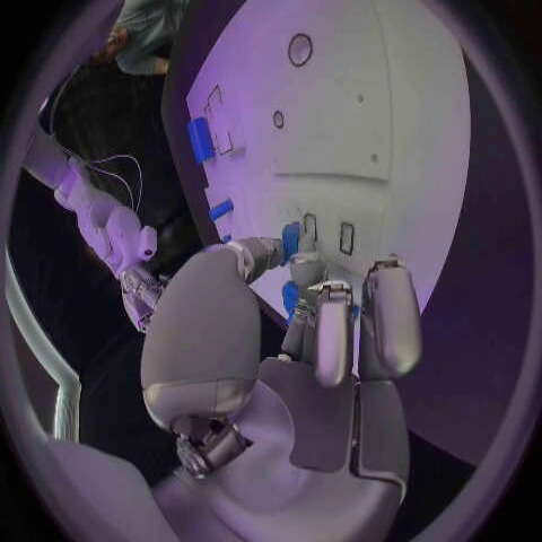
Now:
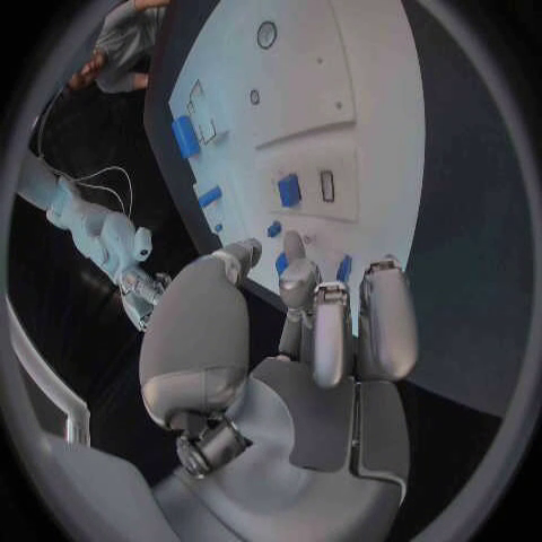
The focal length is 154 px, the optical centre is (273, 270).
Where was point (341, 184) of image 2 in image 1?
[362, 241]
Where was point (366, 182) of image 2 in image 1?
[388, 244]
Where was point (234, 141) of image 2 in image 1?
[251, 161]
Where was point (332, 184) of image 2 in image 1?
[352, 238]
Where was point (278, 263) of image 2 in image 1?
[285, 289]
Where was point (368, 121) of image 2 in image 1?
[403, 182]
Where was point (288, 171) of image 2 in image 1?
[307, 209]
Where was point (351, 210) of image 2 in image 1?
[368, 268]
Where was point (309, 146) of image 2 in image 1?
[334, 190]
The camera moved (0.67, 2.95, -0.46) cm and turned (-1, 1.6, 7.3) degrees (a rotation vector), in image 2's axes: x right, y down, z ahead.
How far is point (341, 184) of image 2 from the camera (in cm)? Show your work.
In image 1: (362, 241)
Lens distortion: too large to triangulate
Estimated depth ~ 11.6 cm
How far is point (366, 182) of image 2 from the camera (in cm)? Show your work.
In image 1: (388, 244)
Lens distortion: too large to triangulate
Estimated depth ~ 10.5 cm
